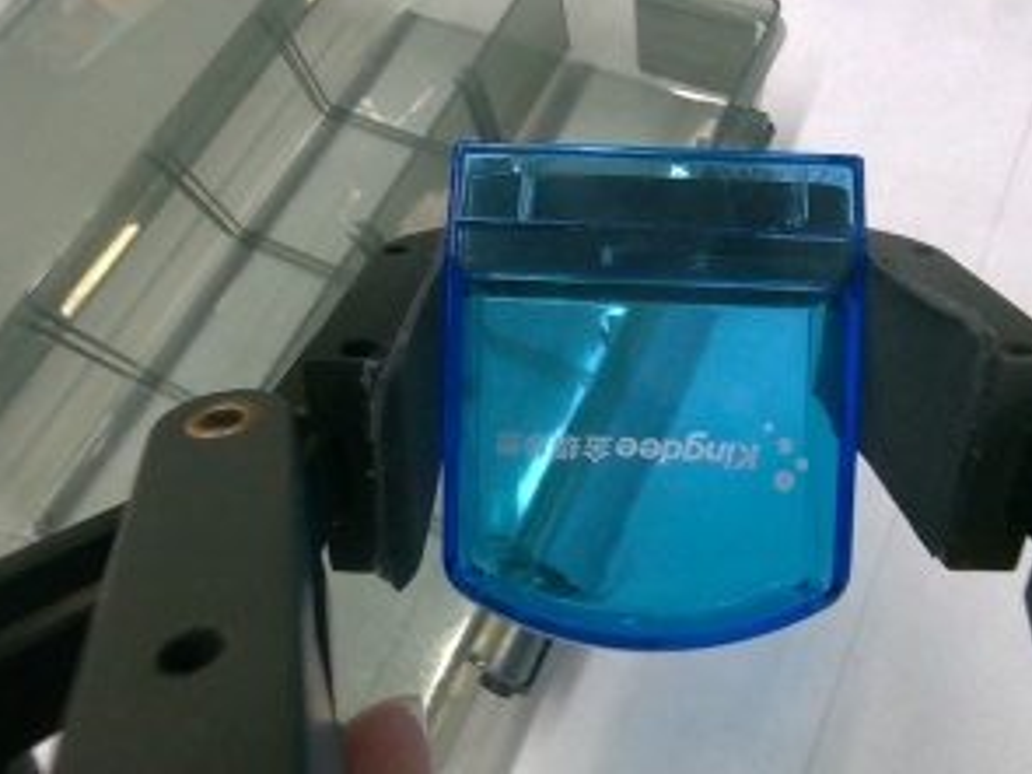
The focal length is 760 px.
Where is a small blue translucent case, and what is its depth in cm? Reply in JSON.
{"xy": [655, 267], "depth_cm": 8.4}
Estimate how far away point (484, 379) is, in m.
0.084
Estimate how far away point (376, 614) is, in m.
0.178
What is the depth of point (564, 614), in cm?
8.1
